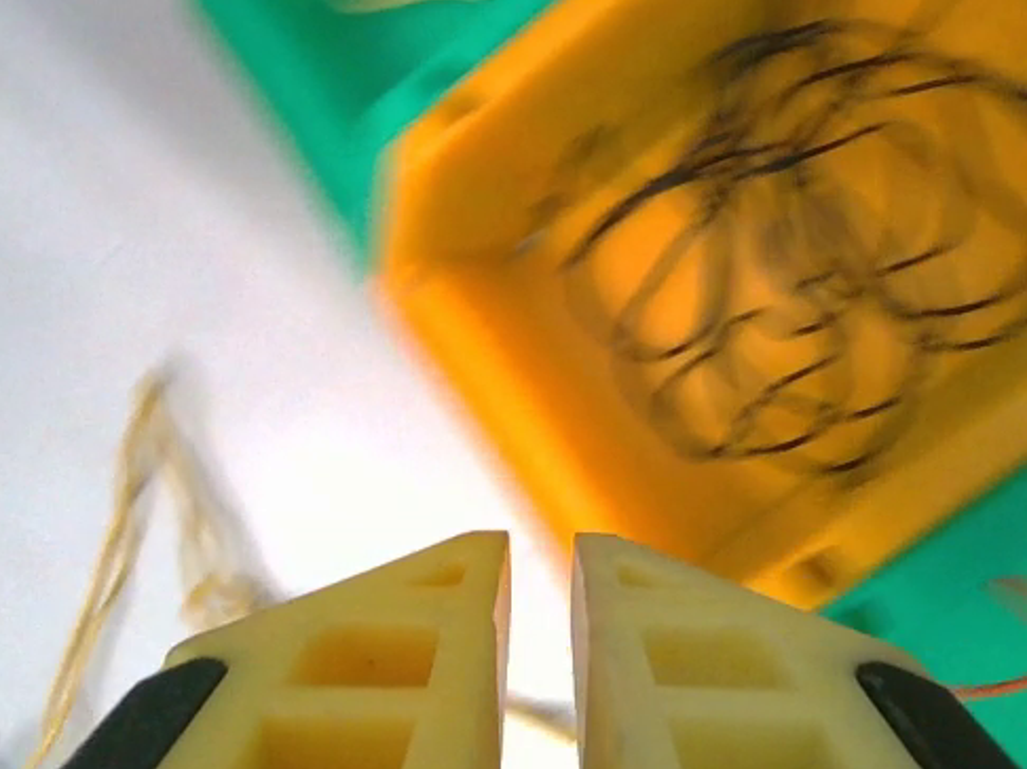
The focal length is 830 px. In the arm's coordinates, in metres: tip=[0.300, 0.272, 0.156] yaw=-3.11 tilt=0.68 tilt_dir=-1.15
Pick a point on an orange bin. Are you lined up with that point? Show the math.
Orange bin: pixel (820, 210)
Spot straight below the gripper: (686, 477)
Error right in the image ≈ 0.036 m
Error up in the image ≈ 0.071 m
Image right, in the arm's axes = (cos(yaw), sin(yaw)) = (cos(-3.11), sin(-3.11)) = (-1.000, -0.032)
Image up, in the arm's axes = (-sin(yaw), cos(yaw)) = (0.032, -1.000)
Move = error right × image right + error up × image up = 0.036 × (-1.000, -0.032) + 0.071 × (0.032, -1.000) = (-0.034, -0.072) m
Target = tip + move = (0.300, 0.272) + (-0.034, -0.072) = (0.266, 0.200) m
Distance to move = √((-0.034)² + (-0.072)²) = 0.080 m
Lined up (within 0.02 m)? 0.080 ≥ 0.02, so no
